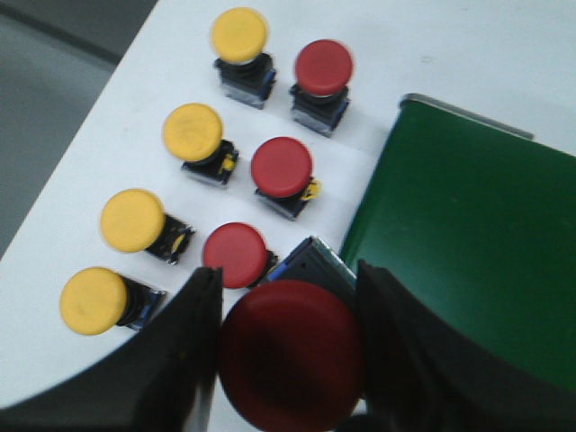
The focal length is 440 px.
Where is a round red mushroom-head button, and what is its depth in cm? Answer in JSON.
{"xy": [292, 353], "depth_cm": 10.9}
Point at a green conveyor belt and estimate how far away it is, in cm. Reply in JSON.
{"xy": [468, 243], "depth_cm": 25.7}
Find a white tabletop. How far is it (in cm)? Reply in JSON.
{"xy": [468, 55], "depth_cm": 36.3}
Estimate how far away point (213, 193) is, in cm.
34.5
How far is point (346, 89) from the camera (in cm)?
31.7
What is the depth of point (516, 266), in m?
0.252
